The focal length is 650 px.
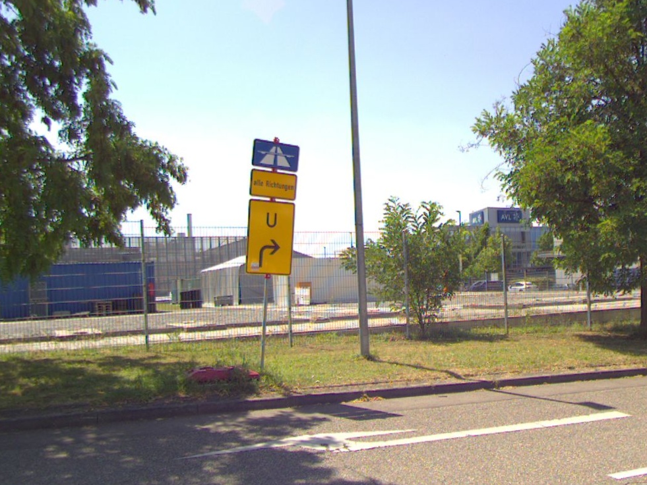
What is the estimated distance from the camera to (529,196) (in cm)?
1275

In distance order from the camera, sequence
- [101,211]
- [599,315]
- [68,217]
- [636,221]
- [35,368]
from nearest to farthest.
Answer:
[68,217] < [35,368] < [101,211] < [636,221] < [599,315]

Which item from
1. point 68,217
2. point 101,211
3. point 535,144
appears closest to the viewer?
point 68,217

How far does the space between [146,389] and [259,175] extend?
2782mm

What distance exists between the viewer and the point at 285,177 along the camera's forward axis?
831 cm

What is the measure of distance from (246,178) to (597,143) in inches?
293

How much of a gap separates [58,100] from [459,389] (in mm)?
6246

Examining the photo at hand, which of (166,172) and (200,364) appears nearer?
(200,364)

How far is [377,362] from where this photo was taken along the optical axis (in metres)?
9.44

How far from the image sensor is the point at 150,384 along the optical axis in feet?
25.1

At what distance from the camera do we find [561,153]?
12668mm

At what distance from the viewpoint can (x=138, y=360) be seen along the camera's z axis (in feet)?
30.8

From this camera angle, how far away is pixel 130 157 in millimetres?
8179

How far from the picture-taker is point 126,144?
8.69m

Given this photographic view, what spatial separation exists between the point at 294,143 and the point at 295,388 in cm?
289

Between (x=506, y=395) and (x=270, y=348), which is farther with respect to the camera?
(x=270, y=348)

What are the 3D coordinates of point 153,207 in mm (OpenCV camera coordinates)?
(-2411, -473, 9580)

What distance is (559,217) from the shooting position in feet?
46.4

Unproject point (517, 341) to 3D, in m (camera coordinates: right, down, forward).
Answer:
(3.60, 1.76, 11.70)

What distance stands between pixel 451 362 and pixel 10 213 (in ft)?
19.7

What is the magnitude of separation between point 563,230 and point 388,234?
13.8ft

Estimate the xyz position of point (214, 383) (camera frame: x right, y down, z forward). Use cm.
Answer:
(-129, 162, 778)

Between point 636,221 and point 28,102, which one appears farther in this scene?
point 636,221
